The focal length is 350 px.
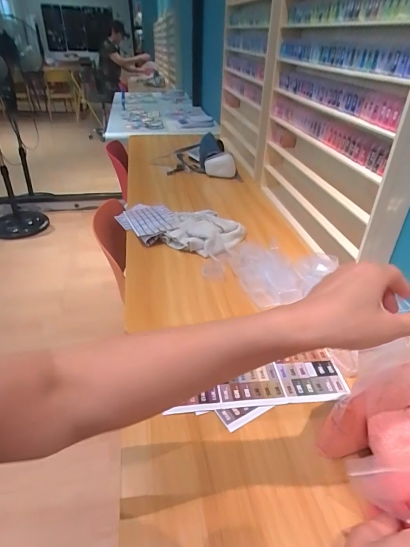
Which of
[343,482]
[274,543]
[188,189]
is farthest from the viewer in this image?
[188,189]

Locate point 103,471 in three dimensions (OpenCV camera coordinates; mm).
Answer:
(-314, 615, 1089)

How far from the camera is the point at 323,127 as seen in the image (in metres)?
0.755

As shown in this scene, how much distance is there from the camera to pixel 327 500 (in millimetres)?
385

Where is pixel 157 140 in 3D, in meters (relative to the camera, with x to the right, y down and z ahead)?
(-0.214, -0.604, 1.589)

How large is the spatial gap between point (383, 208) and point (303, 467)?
16.51 inches

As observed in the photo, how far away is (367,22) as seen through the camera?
586 mm

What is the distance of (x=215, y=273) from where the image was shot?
0.743 m

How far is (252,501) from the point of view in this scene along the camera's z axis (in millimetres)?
381

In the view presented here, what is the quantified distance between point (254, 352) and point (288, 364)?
277 millimetres

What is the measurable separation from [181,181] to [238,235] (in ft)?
1.611

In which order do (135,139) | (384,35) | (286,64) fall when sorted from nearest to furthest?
(384,35) → (286,64) → (135,139)

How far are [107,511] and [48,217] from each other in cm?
195.3

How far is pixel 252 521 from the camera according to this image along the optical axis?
1.208 ft

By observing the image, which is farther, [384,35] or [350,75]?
[350,75]

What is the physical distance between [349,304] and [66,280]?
6.601ft

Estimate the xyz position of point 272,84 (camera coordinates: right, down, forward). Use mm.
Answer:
(181, -510, 947)

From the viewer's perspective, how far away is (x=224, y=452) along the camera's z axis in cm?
42.7

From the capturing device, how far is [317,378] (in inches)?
20.49

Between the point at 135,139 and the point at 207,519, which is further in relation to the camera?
the point at 135,139

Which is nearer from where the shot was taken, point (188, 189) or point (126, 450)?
point (126, 450)

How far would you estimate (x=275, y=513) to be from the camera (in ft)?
1.229

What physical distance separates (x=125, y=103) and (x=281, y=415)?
2210 mm
